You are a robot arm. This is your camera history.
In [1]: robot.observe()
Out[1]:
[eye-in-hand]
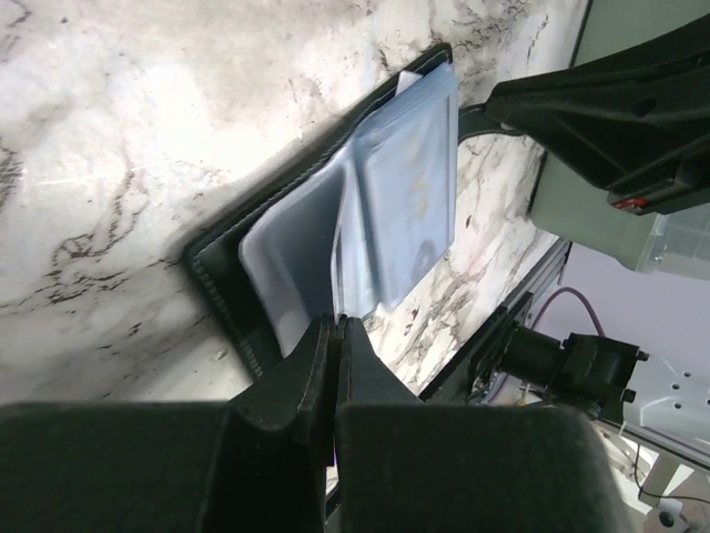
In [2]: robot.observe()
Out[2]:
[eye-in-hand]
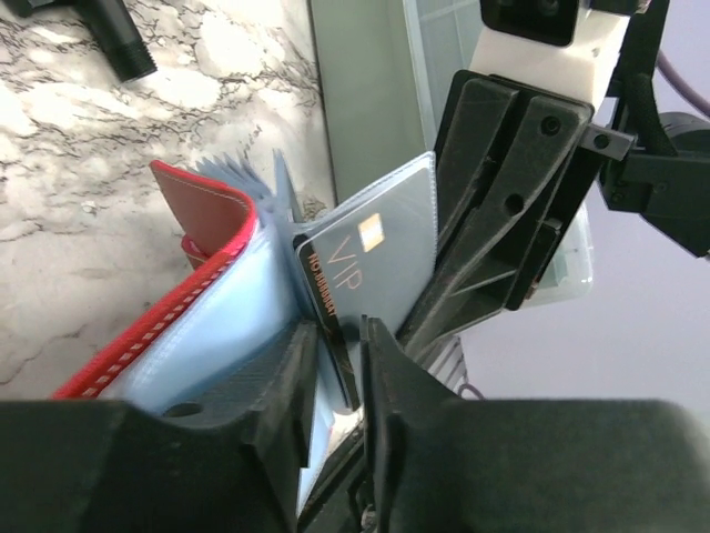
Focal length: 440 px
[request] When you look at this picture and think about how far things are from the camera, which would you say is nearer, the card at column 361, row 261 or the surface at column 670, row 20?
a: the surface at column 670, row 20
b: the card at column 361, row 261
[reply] b: the card at column 361, row 261
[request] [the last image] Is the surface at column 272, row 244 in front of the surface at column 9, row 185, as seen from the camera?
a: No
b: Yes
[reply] b: Yes
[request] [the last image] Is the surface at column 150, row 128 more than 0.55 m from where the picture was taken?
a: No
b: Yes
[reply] a: No
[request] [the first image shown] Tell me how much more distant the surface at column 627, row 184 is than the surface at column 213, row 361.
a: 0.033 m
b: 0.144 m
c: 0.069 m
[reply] c: 0.069 m
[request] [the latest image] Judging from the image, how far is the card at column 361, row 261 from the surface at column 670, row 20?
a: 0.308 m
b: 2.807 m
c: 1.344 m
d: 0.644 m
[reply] d: 0.644 m
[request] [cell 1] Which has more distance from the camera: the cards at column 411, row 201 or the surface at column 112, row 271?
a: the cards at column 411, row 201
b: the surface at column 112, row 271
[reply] a: the cards at column 411, row 201
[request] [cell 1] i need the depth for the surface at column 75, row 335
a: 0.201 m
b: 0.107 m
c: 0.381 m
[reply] b: 0.107 m
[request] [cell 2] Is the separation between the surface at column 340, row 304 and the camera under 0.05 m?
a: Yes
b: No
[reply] b: No
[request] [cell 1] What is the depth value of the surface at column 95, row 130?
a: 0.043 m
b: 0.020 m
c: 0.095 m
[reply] c: 0.095 m
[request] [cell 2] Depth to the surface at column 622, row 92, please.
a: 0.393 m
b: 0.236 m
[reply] b: 0.236 m
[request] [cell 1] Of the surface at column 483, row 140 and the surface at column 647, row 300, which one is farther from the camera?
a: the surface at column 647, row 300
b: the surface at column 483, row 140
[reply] a: the surface at column 647, row 300
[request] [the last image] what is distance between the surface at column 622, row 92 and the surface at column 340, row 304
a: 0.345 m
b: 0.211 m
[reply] b: 0.211 m
